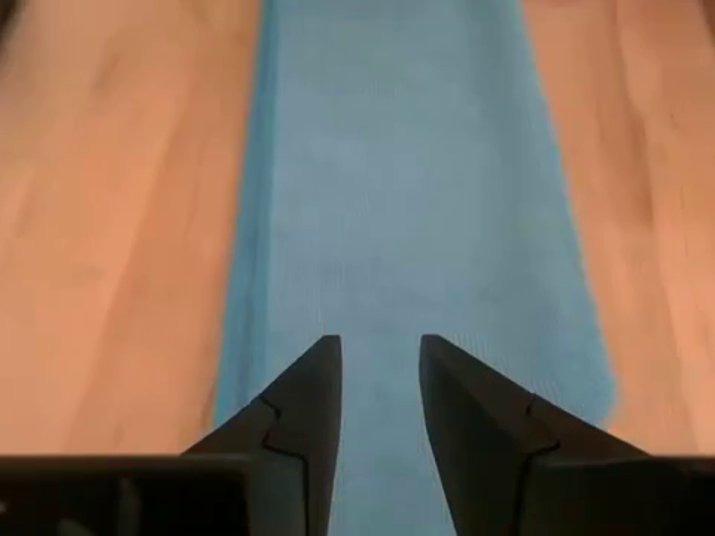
point (455, 112) distance to camera: 249 millimeters
point (645, 250) depth (from camera): 223 millimeters
spatial distance point (393, 292) to point (468, 495): 128 millimeters
true distance point (358, 270) to point (645, 250): 133 millimeters
